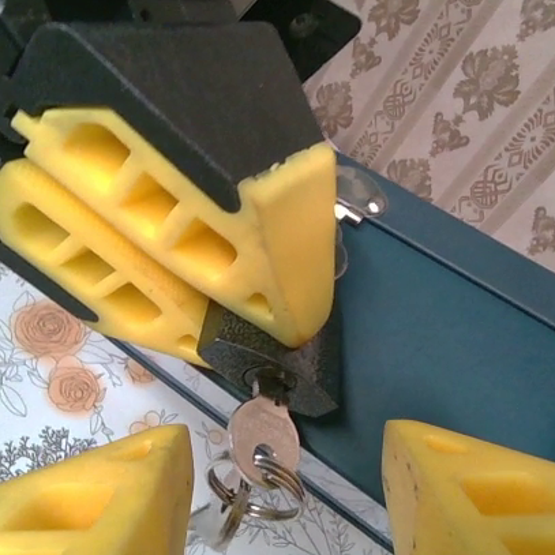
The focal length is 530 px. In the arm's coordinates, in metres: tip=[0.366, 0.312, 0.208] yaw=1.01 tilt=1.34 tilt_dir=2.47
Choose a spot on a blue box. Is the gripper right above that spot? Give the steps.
Blue box: at (483, 342)
Where the gripper would land: (278, 459)
Offset right in the image ≈ 0.054 m
Offset up in the image ≈ 0.038 m
Image right, in the arm's axes = (cos(yaw), sin(yaw)) = (cos(1.01), sin(1.01)) = (0.532, 0.847)
Image up, in the arm's axes = (-sin(yaw), cos(yaw)) = (-0.847, 0.532)
Move = offset right × image right + offset up × image up = 0.054 × (0.532, 0.847) + 0.038 × (-0.847, 0.532) = (-0.003, 0.066) m
Goal = tip + move = (0.366, 0.312) + (-0.003, 0.066) = (0.363, 0.378) m
Length of the move = √((-0.003)² + 0.066²) = 0.066 m
Lined up (within 0.02 m)? 0.066 ≥ 0.02, so no
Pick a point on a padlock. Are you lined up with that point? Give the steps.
Padlock: at (267, 357)
Where the gripper would land: (278, 459)
Offset right in the image ≈ -0.006 m
Offset up in the image ≈ 0.017 m
Image right, in the arm's axes = (cos(yaw), sin(yaw)) = (cos(1.01), sin(1.01)) = (0.532, 0.847)
Image up, in the arm's axes = (-sin(yaw), cos(yaw)) = (-0.847, 0.532)
Move = offset right × image right + offset up × image up = -0.006 × (0.532, 0.847) + 0.017 × (-0.847, 0.532) = (-0.018, 0.004) m
Goal = tip + move = (0.366, 0.312) + (-0.018, 0.004) = (0.348, 0.316) m
Length of the move = √((-0.018)² + 0.004²) = 0.018 m
Lined up (within 0.02 m)? 0.018 < 0.02, so yes
